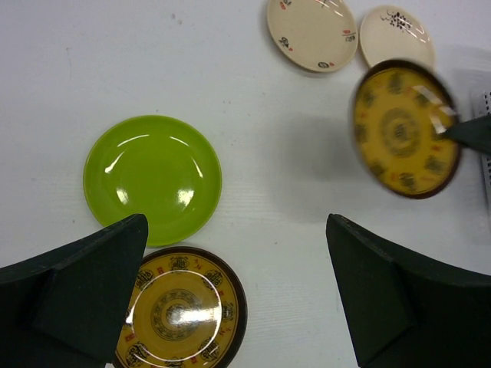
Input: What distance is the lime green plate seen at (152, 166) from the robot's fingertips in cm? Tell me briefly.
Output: About 22.6 cm from the lime green plate.
